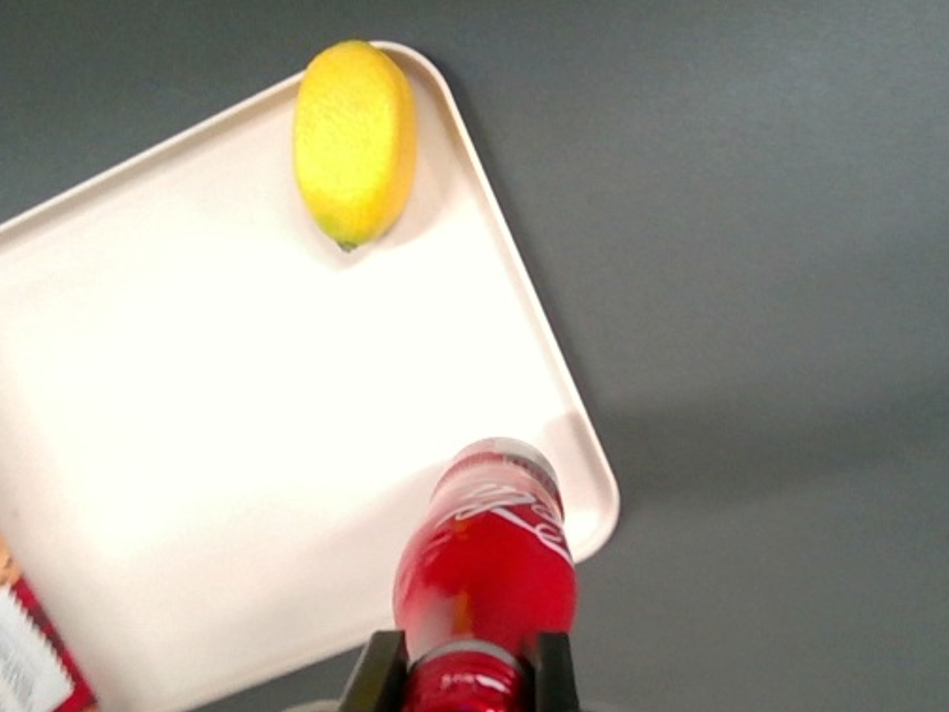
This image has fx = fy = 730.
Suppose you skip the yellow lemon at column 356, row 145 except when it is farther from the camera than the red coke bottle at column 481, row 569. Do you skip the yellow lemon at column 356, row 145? No
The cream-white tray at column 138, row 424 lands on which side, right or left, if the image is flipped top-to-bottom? Left
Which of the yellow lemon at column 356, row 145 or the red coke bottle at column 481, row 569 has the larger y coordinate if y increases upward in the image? The yellow lemon
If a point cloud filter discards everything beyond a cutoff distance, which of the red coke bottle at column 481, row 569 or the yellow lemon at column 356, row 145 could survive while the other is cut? The red coke bottle
